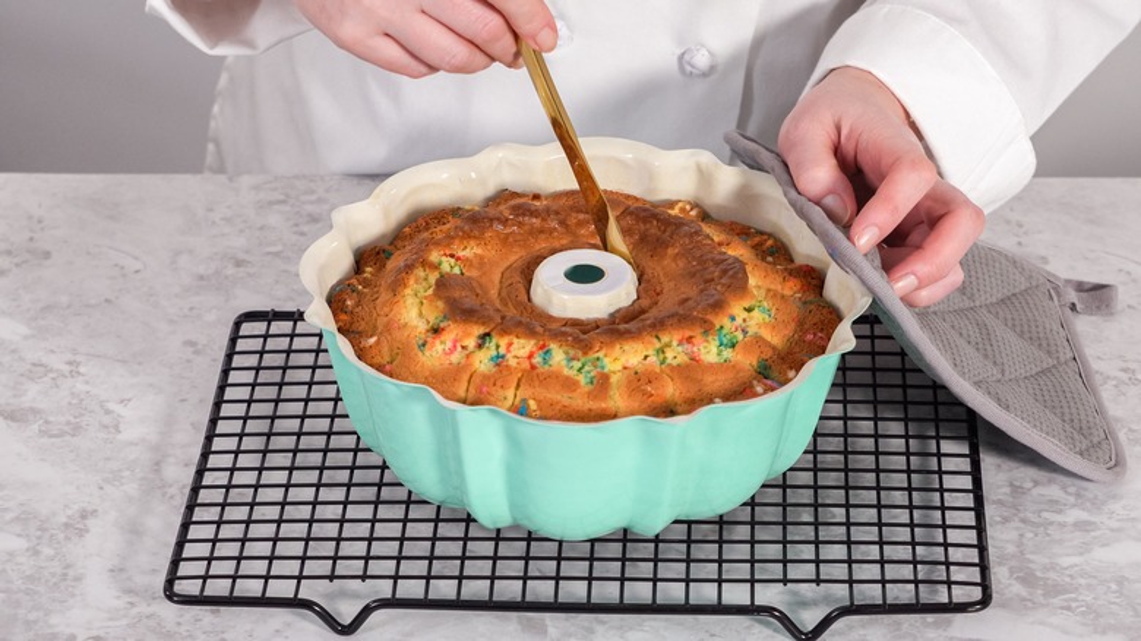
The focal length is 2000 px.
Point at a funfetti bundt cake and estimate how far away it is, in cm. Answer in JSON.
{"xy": [603, 362], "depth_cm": 86.5}
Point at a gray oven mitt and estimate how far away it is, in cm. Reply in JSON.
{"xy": [989, 337], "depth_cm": 98.4}
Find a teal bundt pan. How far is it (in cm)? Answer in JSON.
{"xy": [559, 451], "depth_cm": 83.0}
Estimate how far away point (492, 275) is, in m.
0.93
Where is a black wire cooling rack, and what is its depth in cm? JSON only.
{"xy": [439, 558], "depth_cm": 86.8}
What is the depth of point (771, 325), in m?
0.91
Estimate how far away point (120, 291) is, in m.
1.07
